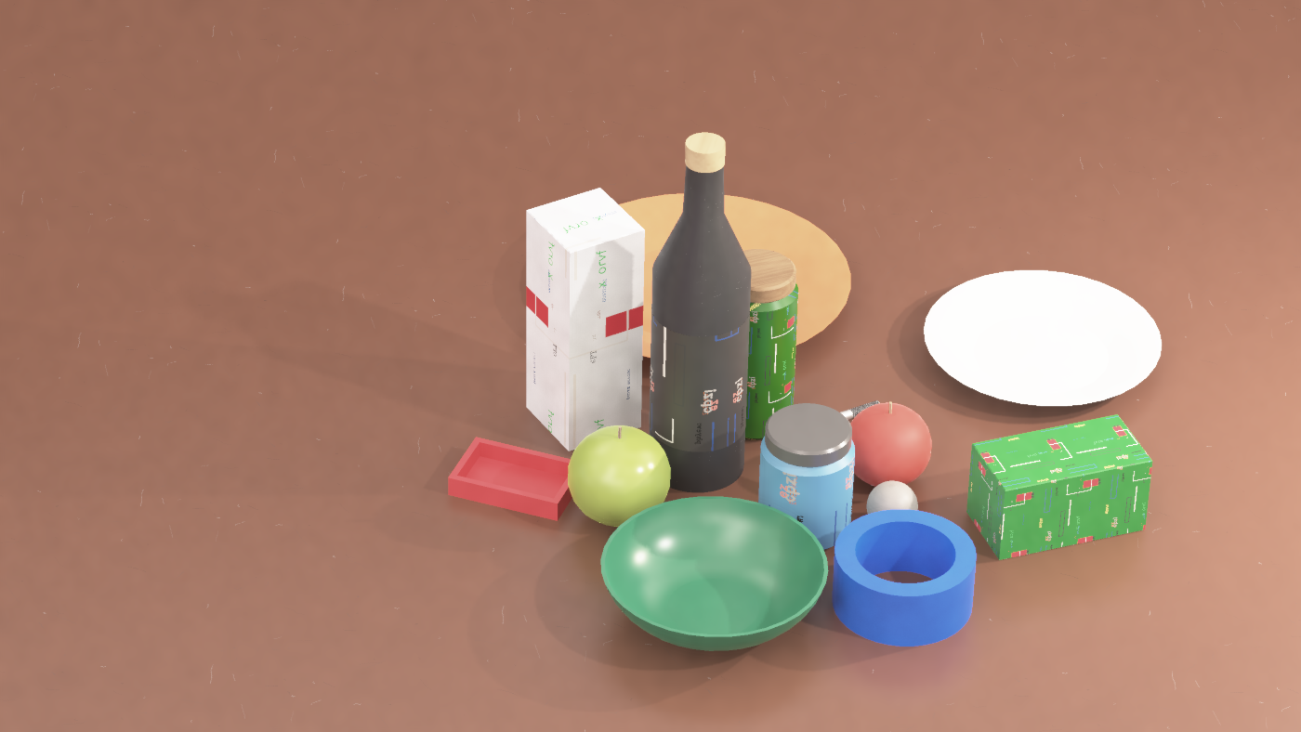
Can you measure the box at [1058, 487] to the tray at [512, 478]? Answer: around 0.43 meters
Can you measure the bowl at [714, 571] to the point at [848, 548]? Answer: around 0.11 meters
Let me know the depth of the bowl at [714, 571]. Answer: around 3.10 meters
How long would a straight line from the point at [255, 62] to the point at [164, 411] be? Answer: around 0.54 meters
In this image, is the tray at [512, 478] over 1 meter away from the camera? True or false? Answer: true
In terms of distance from the camera, does the point at [255, 62] exceed the box at [1058, 487]? True or false? Answer: true
Guess how far the point at [848, 548] is from the lens. Answer: around 3.05 meters
what depth is the point at [133, 134] at Answer: around 3.60 meters
